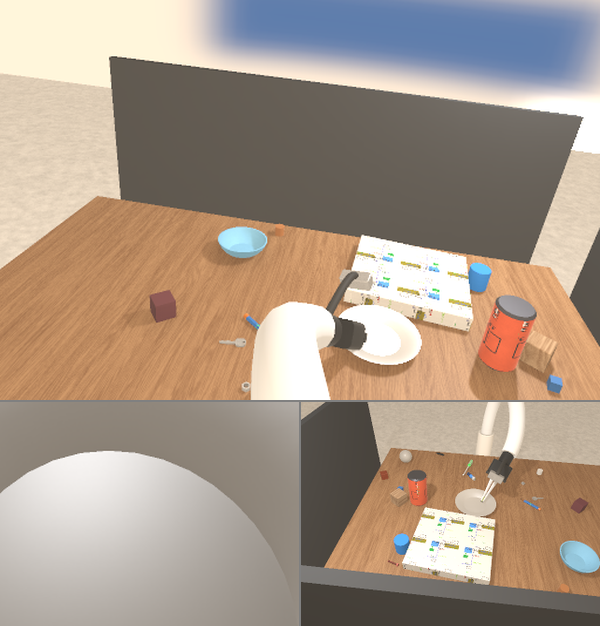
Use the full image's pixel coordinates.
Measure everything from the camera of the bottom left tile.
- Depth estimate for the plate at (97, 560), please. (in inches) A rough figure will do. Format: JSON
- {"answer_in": 5}
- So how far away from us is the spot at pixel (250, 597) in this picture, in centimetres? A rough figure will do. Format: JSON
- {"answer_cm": 14}
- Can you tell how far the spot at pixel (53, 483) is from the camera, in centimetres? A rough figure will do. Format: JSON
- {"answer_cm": 13}
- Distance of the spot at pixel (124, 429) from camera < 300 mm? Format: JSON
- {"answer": true}
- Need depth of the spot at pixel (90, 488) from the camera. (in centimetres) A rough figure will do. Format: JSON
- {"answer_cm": 13}
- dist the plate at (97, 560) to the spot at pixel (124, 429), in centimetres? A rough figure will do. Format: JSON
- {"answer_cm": 4}
